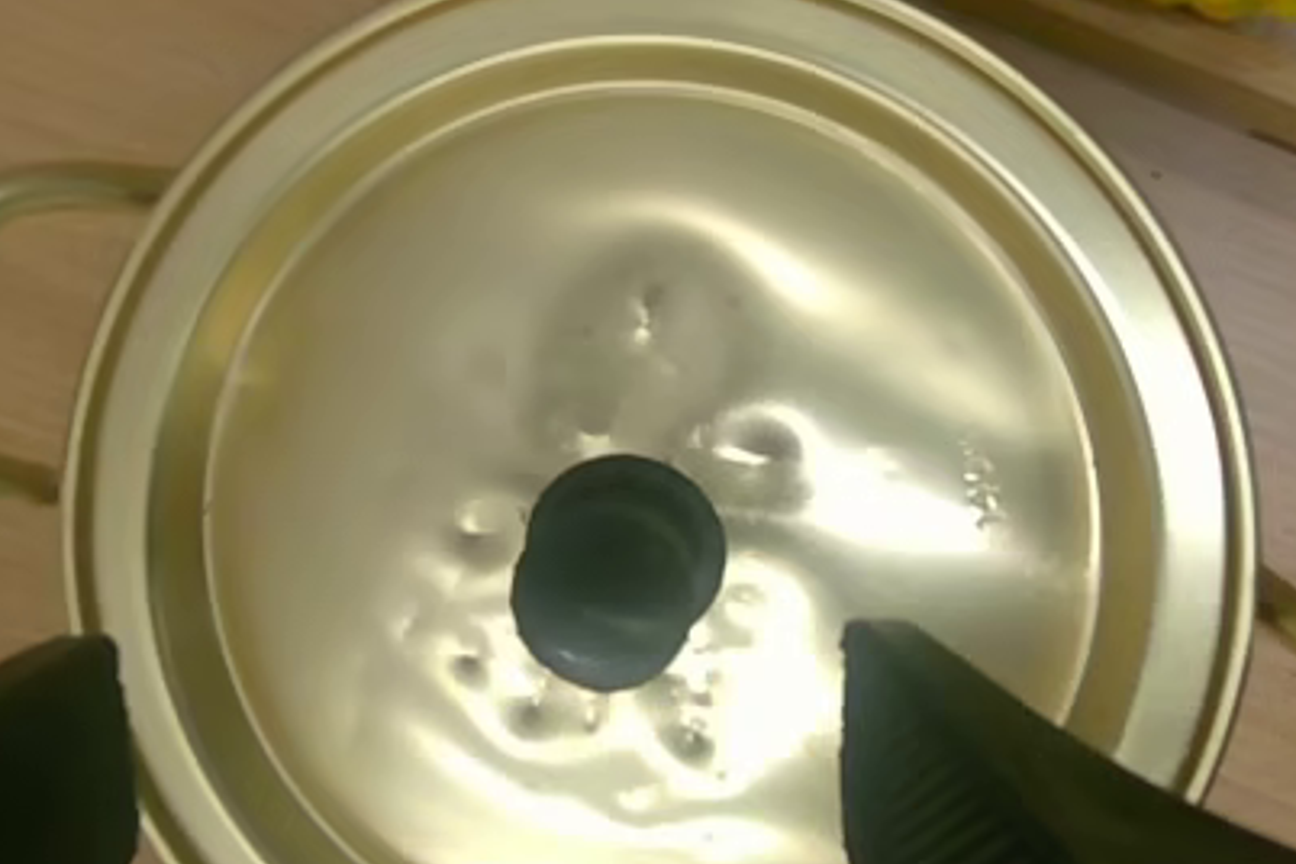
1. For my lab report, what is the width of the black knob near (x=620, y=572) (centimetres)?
Looks like 2.5 centimetres.
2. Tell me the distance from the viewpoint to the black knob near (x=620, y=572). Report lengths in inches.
I'd estimate 6.1 inches.
